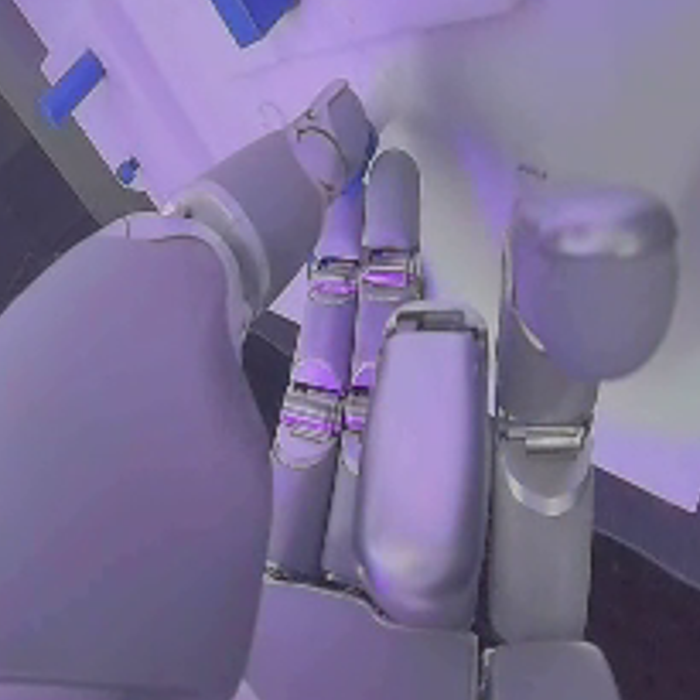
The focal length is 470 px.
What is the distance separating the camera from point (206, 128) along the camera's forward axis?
0.666 ft

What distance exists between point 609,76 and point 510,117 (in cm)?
2.8

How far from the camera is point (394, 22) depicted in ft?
0.326

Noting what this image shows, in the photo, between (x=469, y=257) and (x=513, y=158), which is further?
(x=469, y=257)

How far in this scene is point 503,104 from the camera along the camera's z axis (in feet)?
0.350

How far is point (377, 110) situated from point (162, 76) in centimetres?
12.0

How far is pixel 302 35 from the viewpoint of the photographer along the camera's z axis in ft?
0.391

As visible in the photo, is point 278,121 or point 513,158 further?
point 278,121

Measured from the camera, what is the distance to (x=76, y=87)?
0.643ft

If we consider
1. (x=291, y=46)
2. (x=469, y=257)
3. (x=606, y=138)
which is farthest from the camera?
(x=469, y=257)

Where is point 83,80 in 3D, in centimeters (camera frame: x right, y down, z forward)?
(-13.4, -11.4, 19.7)

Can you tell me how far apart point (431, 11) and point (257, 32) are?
1.70 inches

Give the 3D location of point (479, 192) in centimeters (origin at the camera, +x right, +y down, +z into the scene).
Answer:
(3.9, -3.6, 13.2)

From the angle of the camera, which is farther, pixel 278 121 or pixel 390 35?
pixel 278 121

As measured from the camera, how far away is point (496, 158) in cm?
12.0

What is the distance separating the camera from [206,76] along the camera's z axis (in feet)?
0.561

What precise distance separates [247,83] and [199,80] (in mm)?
32

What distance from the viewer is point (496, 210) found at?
0.434 feet

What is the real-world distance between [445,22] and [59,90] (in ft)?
0.664

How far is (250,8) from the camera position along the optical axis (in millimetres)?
101

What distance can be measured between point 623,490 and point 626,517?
0.091 feet

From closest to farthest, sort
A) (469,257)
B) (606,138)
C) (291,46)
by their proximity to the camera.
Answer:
(606,138)
(291,46)
(469,257)

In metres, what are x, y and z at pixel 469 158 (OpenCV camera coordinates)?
(0.034, -0.042, 0.126)
